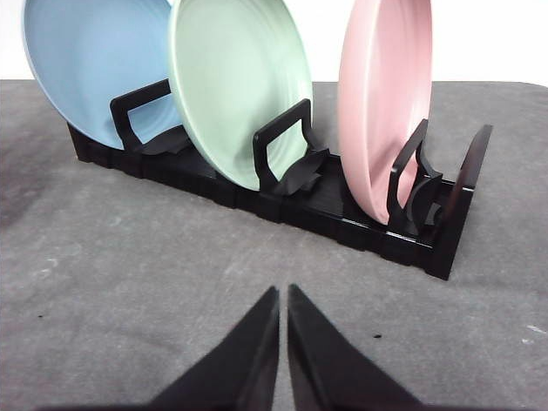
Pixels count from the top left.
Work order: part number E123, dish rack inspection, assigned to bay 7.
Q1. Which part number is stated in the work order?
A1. The part number stated in the work order is E123.

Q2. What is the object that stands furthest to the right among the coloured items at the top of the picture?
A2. A pink plate

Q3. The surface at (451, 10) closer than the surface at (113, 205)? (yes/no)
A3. No

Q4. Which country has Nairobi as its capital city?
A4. Kenya

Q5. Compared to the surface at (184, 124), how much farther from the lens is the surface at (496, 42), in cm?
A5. About 33.0 centimetres

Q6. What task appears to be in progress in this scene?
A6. The gripper appears to be placing plates into a rack or removing them from it.

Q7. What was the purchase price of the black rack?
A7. The photo does not show its price.

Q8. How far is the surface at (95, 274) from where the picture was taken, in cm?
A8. About 29.7 centimetres

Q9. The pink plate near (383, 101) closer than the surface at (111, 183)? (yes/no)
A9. Yes

